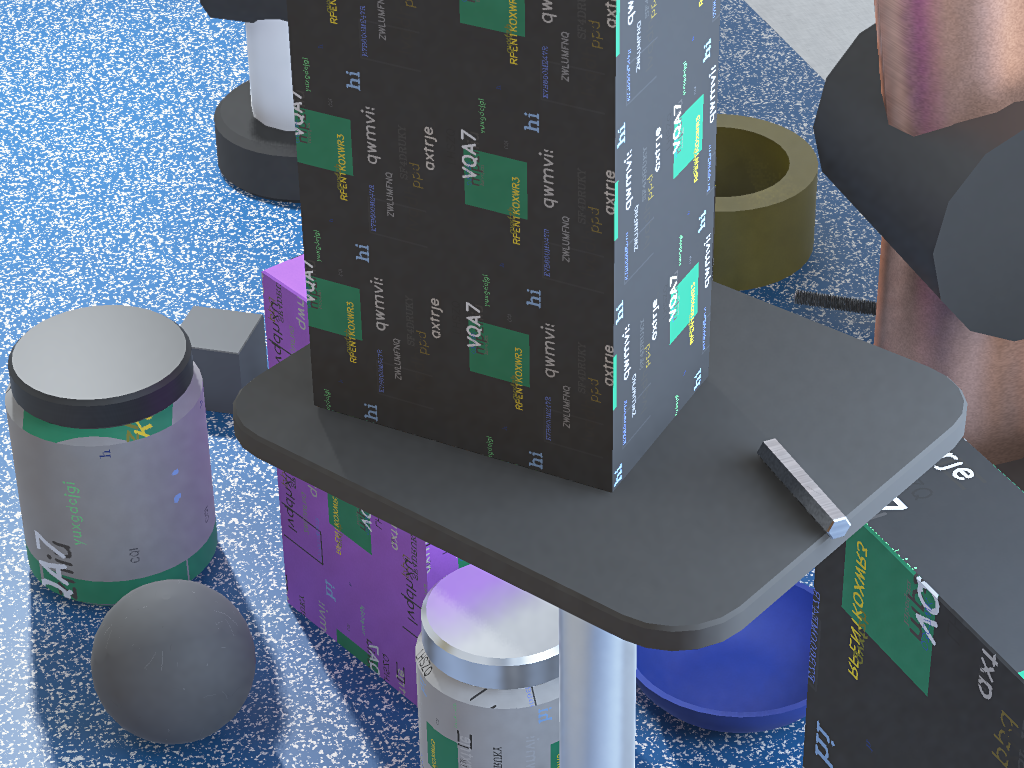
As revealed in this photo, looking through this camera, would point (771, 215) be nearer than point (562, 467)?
No

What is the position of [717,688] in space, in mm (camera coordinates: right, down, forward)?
(86, 127, 1102)

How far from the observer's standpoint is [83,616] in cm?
115.5

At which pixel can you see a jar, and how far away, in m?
(487, 675), 0.961 m

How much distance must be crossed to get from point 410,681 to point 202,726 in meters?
0.092

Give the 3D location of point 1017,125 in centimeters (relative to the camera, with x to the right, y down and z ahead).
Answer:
(20.3, -10.4, 106.4)

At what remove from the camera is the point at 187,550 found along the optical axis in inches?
45.49

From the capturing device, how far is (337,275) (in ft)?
2.313

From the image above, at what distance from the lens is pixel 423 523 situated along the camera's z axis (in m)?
0.691

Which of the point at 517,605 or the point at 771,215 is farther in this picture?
the point at 771,215

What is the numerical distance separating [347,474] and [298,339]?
0.359 metres

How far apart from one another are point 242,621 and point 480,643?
14.5 cm

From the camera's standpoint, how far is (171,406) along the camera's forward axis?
3.676ft

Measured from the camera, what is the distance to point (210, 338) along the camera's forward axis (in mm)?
1272

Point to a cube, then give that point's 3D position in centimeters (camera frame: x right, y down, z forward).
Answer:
[226, 352], at (-13.6, -1.5, 126.3)

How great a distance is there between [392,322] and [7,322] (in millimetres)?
689

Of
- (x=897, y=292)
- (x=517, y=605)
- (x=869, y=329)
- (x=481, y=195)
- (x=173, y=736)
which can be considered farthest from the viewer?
(x=869, y=329)

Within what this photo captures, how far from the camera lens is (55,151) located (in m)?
1.506

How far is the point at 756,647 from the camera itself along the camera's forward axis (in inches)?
44.25
